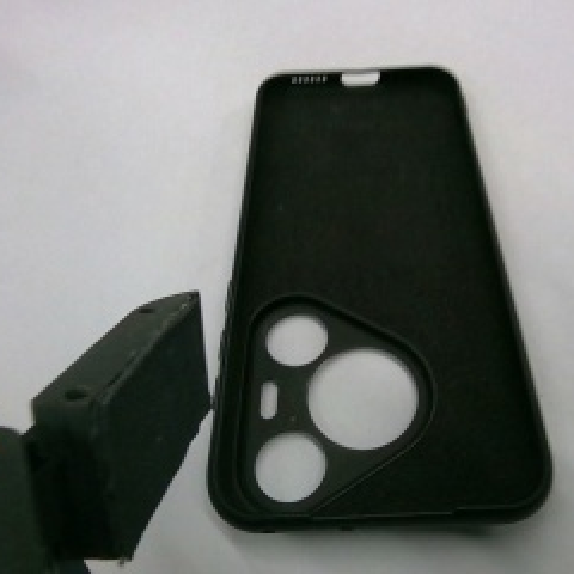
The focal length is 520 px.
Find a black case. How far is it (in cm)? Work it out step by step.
Location: (369, 257)
Edges: (228, 304), (507, 292)
Size in pixels = √((507 - 228)² + (304 - 292)²) = 279 px
True size ≈ 8.3 cm
Depth = focal length × true size / size in pixels = 520 × 8.3 / 279 = 15.5 cm
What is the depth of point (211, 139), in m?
0.199
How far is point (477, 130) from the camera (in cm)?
19.6
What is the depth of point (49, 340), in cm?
15.3
